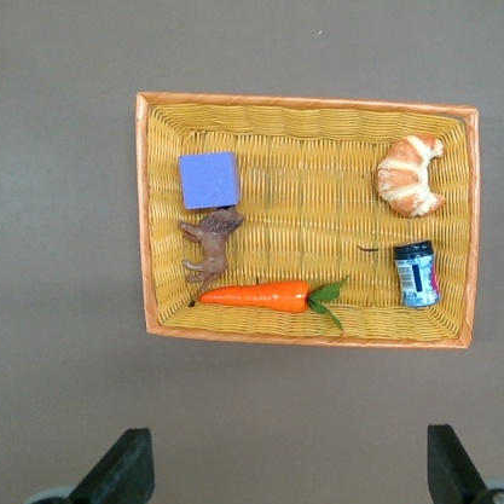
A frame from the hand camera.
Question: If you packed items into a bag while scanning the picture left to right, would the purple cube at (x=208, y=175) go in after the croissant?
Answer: no

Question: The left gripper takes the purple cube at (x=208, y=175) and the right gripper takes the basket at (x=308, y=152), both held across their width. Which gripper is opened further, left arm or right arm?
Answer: right arm

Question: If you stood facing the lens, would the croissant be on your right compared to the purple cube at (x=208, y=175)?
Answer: no

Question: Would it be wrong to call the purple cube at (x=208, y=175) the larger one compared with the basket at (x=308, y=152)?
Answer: yes

